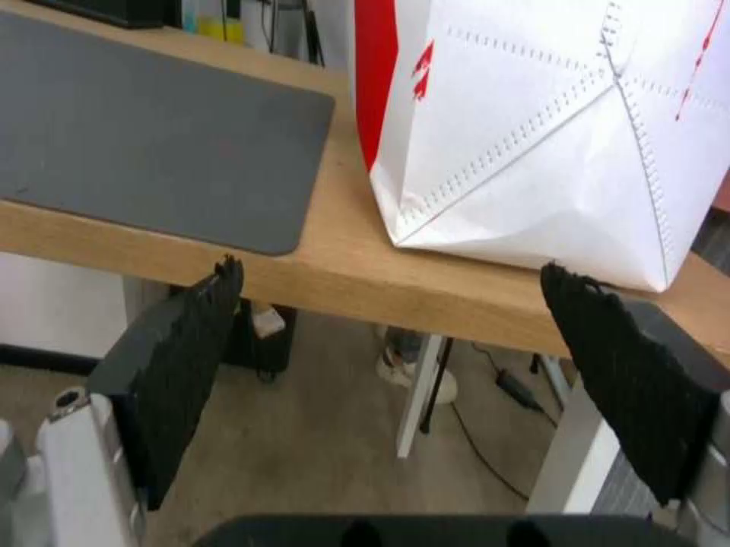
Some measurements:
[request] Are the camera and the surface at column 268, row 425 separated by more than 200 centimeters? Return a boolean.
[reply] false
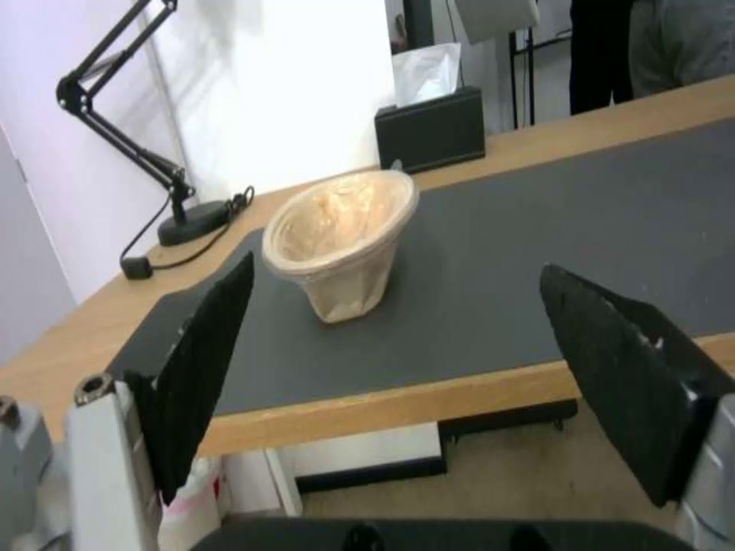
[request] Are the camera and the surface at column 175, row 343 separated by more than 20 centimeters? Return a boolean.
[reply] false
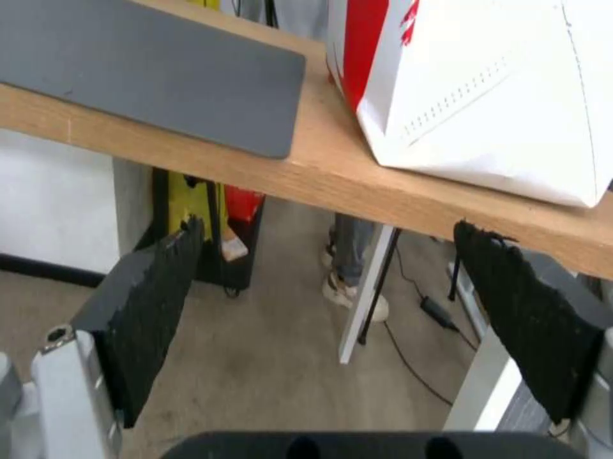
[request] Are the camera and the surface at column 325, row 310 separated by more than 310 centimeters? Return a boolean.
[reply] false
